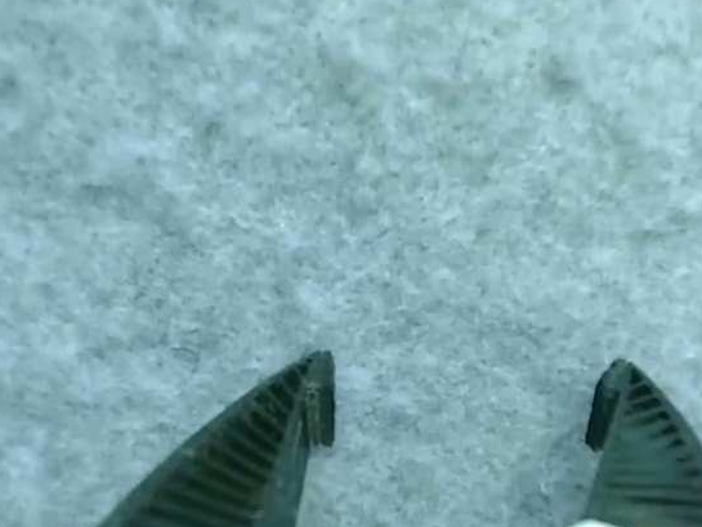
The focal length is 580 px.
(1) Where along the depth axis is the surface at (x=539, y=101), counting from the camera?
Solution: Around 0.121 meters.
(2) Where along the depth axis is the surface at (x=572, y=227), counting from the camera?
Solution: Around 0.122 meters.
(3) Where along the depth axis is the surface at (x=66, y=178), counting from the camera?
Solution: Around 0.121 meters.
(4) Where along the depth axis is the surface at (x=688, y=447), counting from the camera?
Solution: Around 0.090 meters.
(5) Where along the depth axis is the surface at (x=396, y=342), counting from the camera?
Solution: Around 0.123 meters.
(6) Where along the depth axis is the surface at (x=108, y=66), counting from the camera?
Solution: Around 0.120 meters.
